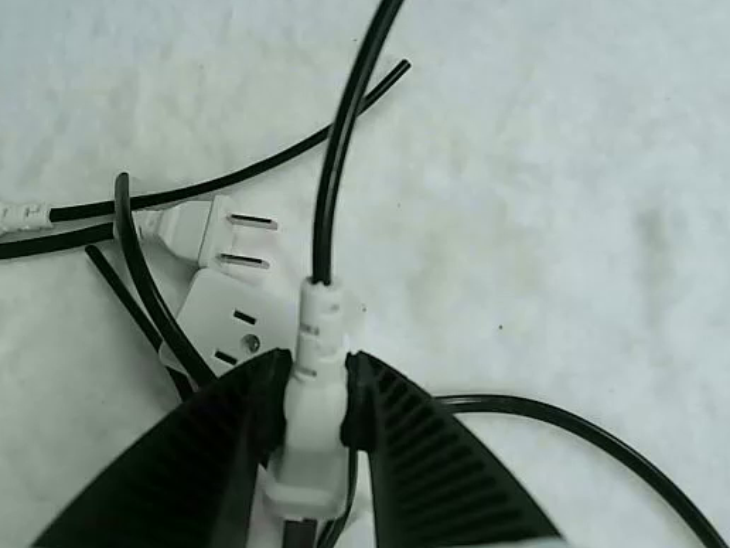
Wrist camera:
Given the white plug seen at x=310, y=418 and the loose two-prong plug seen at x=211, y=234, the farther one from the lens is the loose two-prong plug.
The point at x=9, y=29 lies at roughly 9.4 inches from the camera.
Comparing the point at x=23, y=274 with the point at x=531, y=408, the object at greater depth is the point at x=23, y=274.
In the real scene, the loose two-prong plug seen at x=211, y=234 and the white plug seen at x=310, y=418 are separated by 3.3 inches, point to point.
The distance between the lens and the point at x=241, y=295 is 6.9 inches.
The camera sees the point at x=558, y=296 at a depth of 7.1 inches.
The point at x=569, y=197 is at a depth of 7.4 inches.
